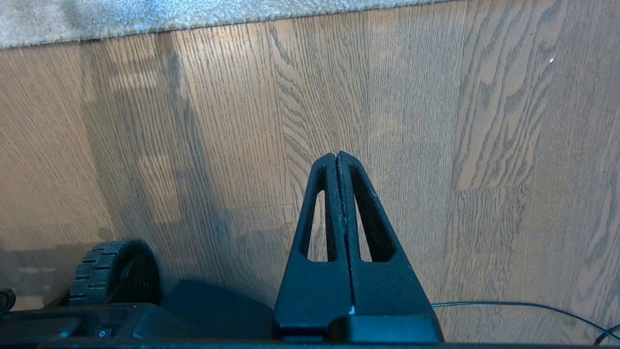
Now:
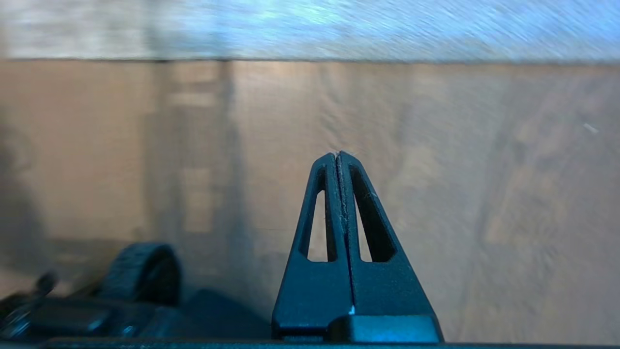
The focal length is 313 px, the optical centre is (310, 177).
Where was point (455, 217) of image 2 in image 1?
[427, 169]
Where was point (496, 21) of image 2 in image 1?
out of view
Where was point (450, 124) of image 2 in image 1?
[411, 73]
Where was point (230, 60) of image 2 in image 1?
[168, 31]
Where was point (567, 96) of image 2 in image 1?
[526, 28]
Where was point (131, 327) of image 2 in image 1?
[106, 331]
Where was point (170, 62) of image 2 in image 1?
[102, 40]
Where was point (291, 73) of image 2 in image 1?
[238, 37]
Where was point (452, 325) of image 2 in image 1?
[437, 277]
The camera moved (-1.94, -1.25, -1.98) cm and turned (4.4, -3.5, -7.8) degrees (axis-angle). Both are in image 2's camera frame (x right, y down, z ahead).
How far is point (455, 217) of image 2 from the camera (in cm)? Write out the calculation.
Same point in image 1: (427, 169)
Lens distortion: small
With the camera's turn undone = (427, 169) rotated by (-4.4, 3.5, 7.8) degrees = (448, 211)
Shift in x = 448 - 455 = -7 px, too small to triangulate
Depth ≈ 48.0 cm
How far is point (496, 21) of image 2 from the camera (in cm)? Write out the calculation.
Same point in image 1: out of view, so can't triangulate
Depth ≈ 38.7 cm
